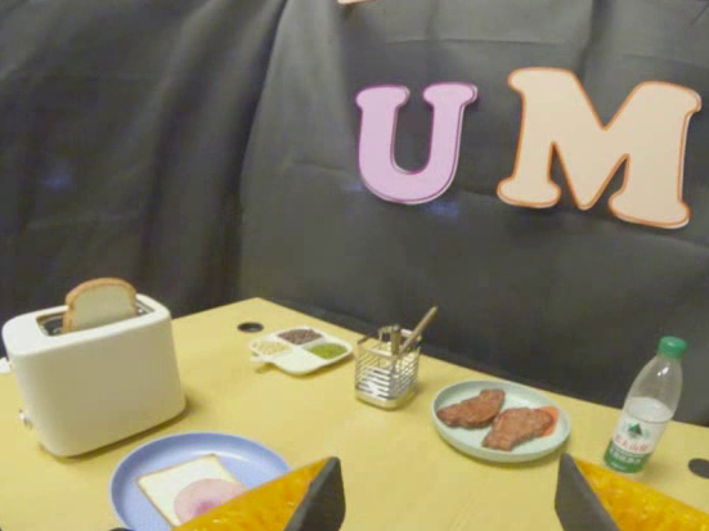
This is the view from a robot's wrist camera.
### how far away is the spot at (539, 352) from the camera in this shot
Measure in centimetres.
Depth: 75.2 cm.

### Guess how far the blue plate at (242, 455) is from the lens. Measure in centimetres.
I'd estimate 44.6 cm.

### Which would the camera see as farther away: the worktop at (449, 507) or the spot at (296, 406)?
Farther: the spot at (296, 406)

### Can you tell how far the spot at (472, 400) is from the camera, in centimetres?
60.0 cm.

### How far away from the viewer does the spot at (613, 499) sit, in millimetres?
Roughly 85 mm from the viewpoint.

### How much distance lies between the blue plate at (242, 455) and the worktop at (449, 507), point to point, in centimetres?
Just about 25.2 cm.

